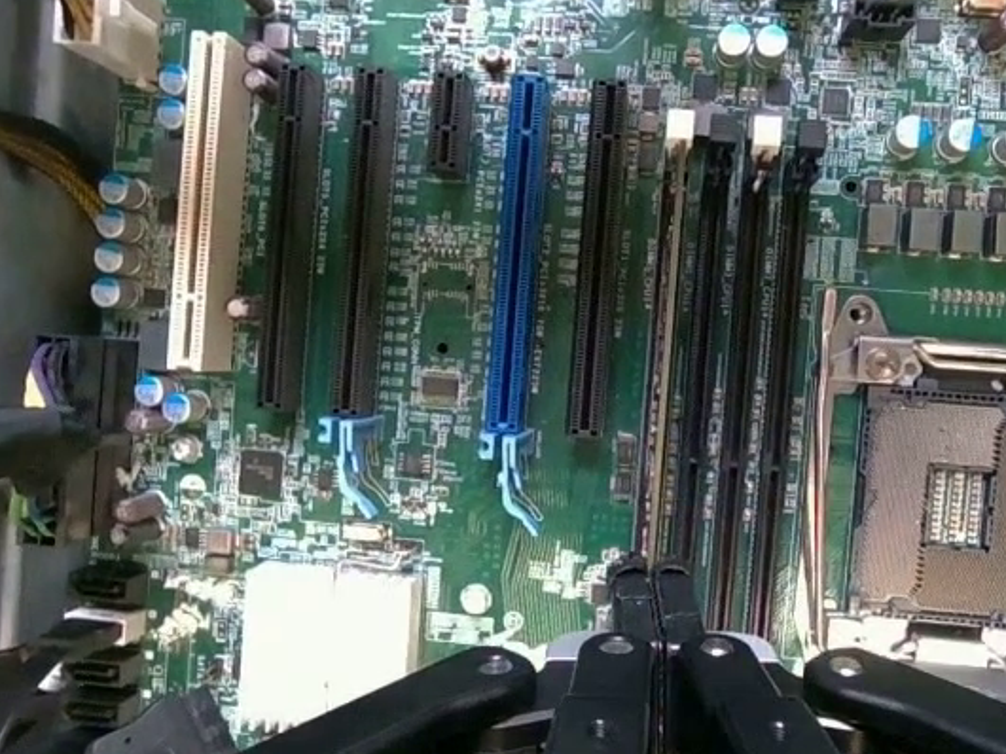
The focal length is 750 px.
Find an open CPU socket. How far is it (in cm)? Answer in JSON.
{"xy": [965, 491], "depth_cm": 18.7}
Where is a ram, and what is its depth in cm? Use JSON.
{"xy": [656, 330], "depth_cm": 19.1}
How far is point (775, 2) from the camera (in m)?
0.191
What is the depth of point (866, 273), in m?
0.189
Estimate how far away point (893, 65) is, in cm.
18.9
